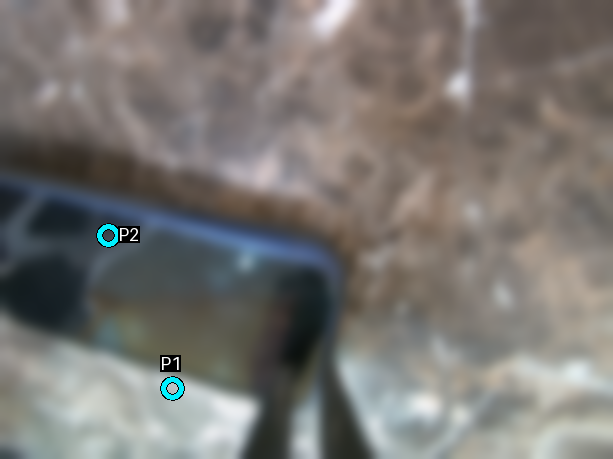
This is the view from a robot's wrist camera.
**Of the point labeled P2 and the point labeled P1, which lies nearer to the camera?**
the point labeled P2

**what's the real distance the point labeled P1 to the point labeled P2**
83 mm

